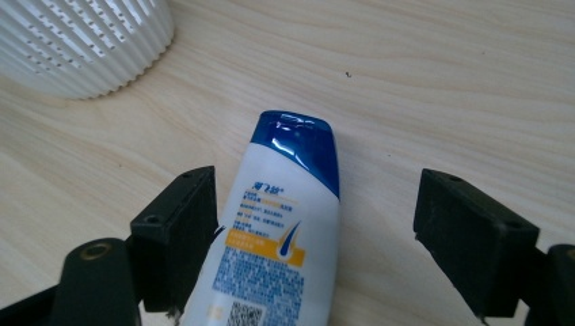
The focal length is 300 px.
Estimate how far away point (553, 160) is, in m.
0.159
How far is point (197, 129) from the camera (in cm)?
19.2
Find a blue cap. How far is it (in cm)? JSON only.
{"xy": [294, 133], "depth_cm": 14.5}
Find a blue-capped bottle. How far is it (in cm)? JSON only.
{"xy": [265, 285], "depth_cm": 12.1}
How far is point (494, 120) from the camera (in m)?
0.171
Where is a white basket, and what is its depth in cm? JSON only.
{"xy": [79, 45], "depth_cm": 16.9}
